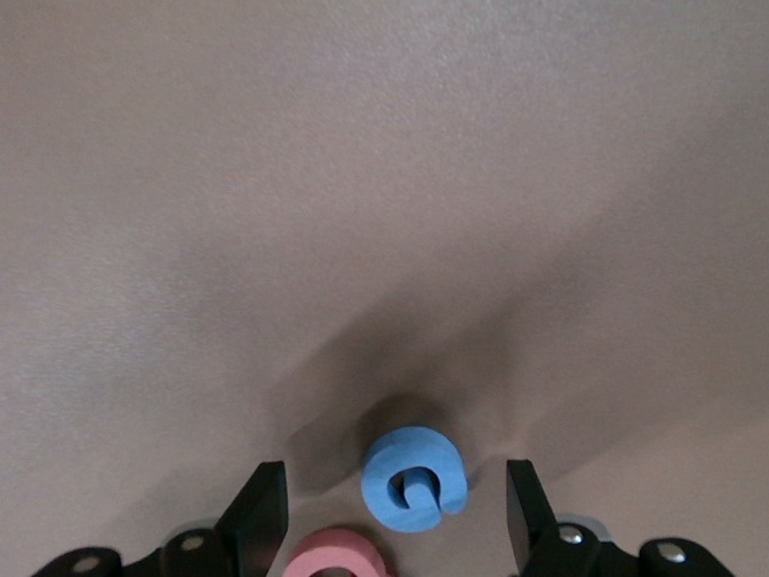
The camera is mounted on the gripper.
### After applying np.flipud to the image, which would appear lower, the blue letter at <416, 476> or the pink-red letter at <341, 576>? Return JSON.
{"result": "the blue letter"}

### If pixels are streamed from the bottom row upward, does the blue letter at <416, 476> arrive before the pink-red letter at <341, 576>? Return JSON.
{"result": "no"}

